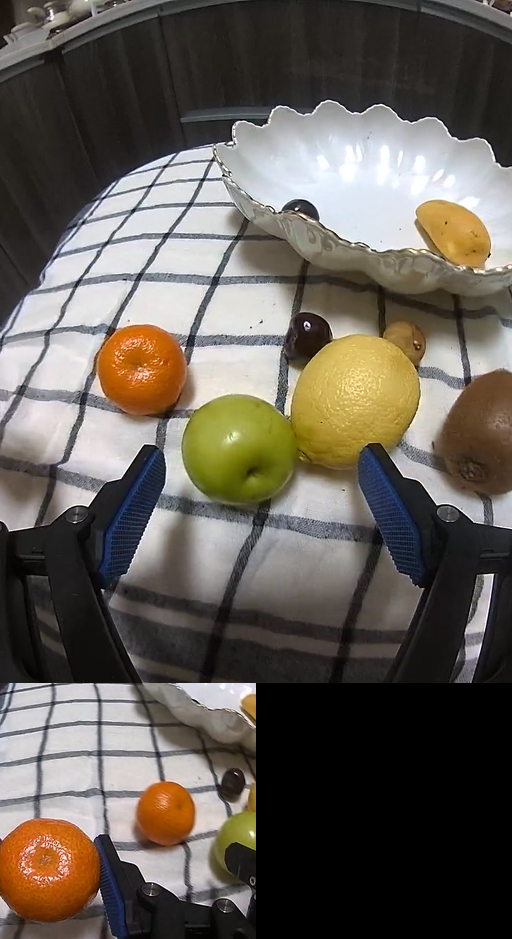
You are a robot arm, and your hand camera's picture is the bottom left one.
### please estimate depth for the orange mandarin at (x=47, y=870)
0.090 m

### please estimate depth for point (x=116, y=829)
0.206 m

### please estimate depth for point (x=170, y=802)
0.182 m

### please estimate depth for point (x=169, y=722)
0.306 m

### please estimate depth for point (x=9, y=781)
0.218 m

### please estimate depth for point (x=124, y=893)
0.082 m

